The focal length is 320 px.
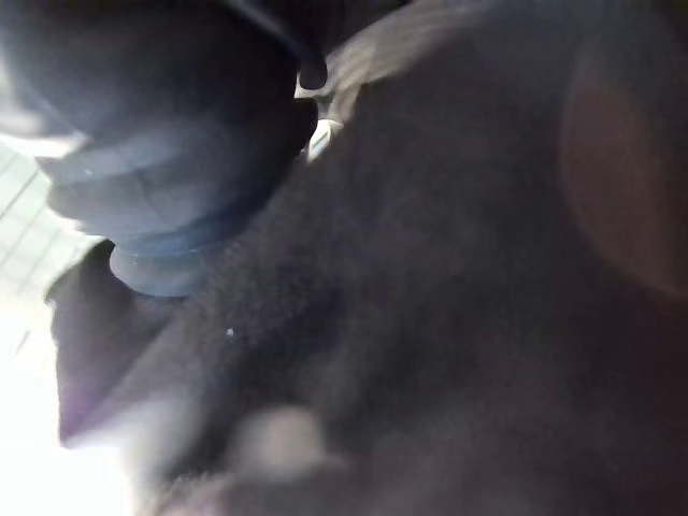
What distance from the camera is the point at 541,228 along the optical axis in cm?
6.2

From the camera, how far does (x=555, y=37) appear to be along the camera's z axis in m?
0.071

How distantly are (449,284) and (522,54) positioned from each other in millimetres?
55

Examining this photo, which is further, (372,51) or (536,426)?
(372,51)

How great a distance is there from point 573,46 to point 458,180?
40 millimetres

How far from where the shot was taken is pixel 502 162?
0.067m

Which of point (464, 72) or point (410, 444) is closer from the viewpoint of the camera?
point (410, 444)

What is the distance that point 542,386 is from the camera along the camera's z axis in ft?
0.170

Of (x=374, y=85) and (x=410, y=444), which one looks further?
(x=374, y=85)

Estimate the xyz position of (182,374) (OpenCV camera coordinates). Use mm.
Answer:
(-32, 22, 69)

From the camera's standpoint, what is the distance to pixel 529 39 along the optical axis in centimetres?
7.2

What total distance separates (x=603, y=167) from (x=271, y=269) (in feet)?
0.231

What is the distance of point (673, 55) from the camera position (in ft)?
0.213

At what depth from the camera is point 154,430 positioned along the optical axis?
0.066 meters

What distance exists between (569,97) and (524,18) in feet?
0.073

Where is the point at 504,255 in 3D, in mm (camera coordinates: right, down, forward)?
(32, -3, 61)

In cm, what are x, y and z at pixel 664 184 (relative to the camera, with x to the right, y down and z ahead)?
(6.3, -1.6, 6.0)

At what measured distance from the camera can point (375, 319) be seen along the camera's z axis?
62 millimetres

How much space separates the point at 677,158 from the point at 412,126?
0.052 meters

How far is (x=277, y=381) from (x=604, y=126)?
0.274 feet

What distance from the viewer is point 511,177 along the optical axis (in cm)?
6.6
